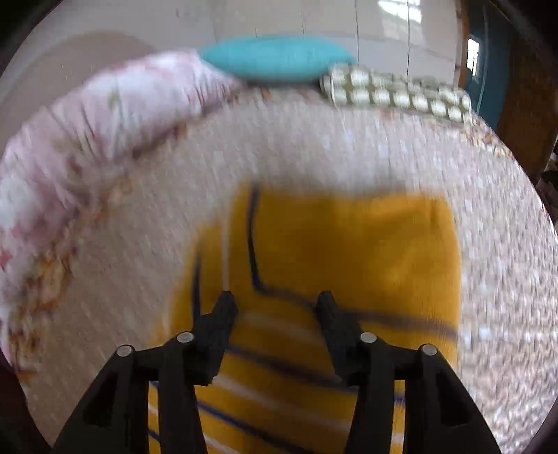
which one is more distant the spot at pixel [362, 103] or the spot at pixel [311, 174]
Comparing the spot at pixel [362, 103] with the spot at pixel [311, 174], the object at greater depth is the spot at pixel [362, 103].

How far off is the spot at pixel [186, 203] from whoever took this picture in centimetres?
Relative to the camera, the spot at pixel [186, 203] sits at a depth of 26.0 cm.

What's the depth to the spotted cushion at [397, 94] in centimetres?
The camera is separated from the spotted cushion at [397, 94] by 35.4 cm.

Which object lies further away from the lens, the spot at pixel [394, 142] or the spot at pixel [93, 240]?
Seen from the camera, of the spot at pixel [394, 142] and the spot at pixel [93, 240] the further one is the spot at pixel [394, 142].

Please give distance of the spot at pixel [128, 174] from the spot at pixel [252, 132]. Measure in centimetres.
The distance of the spot at pixel [128, 174] from the spot at pixel [252, 132] is about 28.3 cm.

How far off is the spot at pixel [252, 132] from whoever took this picture in centimetres?
The spot at pixel [252, 132] has a depth from the camera of 36.0 cm.

How far off is the spot at pixel [128, 174] from whoever took this picture in centimetres?
The spot at pixel [128, 174] appears at a camera distance of 37.3 cm.

